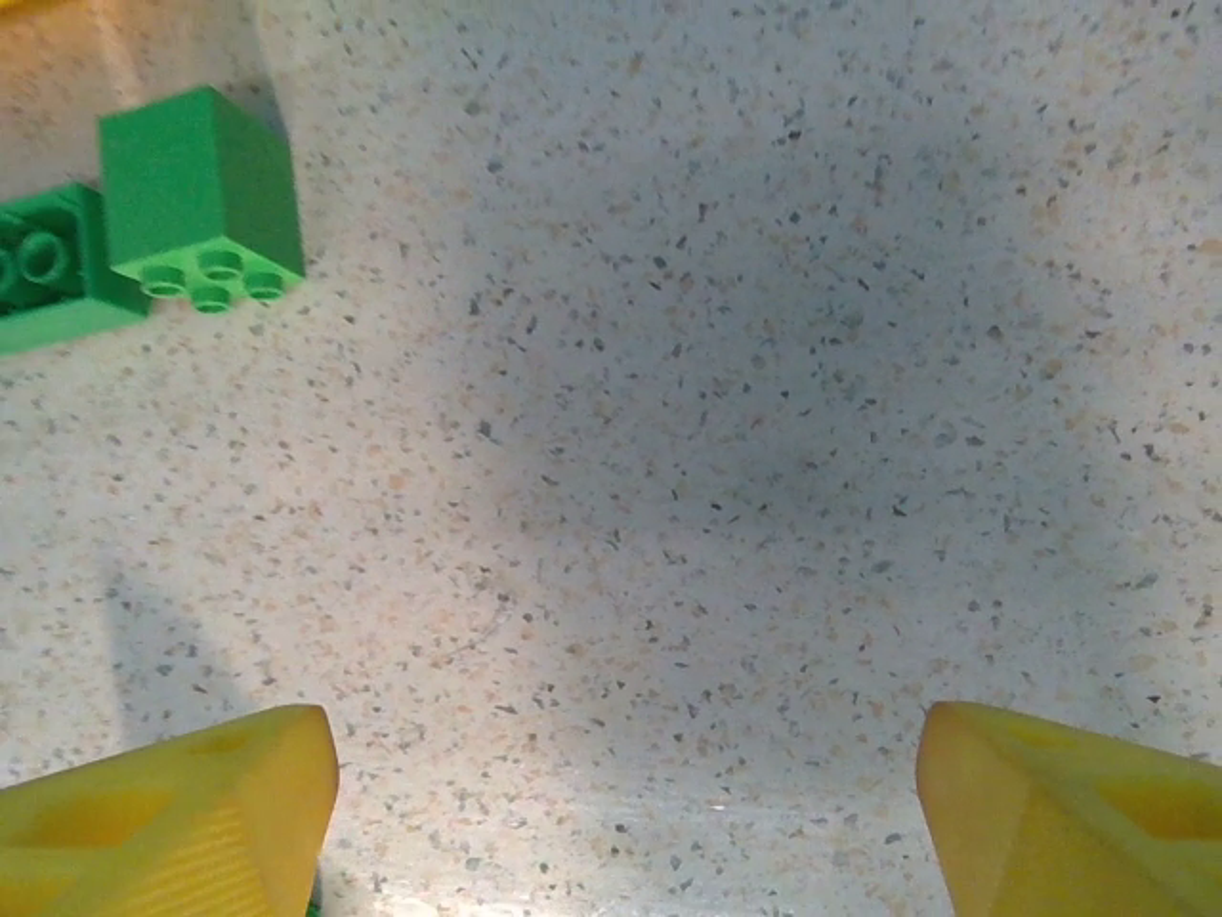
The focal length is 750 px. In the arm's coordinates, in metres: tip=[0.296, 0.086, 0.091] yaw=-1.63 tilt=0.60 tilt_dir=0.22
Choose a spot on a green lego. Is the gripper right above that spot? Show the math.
Green lego: at (197, 180)
Where the gripper would land: (689, 653)
Error right in the image ≈ -0.108 m
Error up in the image ≈ 0.109 m
Image right, in the arm's axes = (cos(yaw), sin(yaw)) = (cos(-1.63), sin(-1.63)) = (-0.059, -0.998)
Image up, in the arm's axes = (-sin(yaw), cos(yaw)) = (0.998, -0.059)
Move = error right × image right + error up × image up = -0.108 × (-0.059, -0.998) + 0.109 × (0.998, -0.059) = (0.115, 0.101) m
New position = tip + move = (0.296, 0.086) + (0.115, 0.101) = (0.411, 0.187) m
Distance to move = √(0.115² + 0.101²) = 0.153 m
Lined up (within 0.02 m)? 0.153 ≥ 0.02, so no
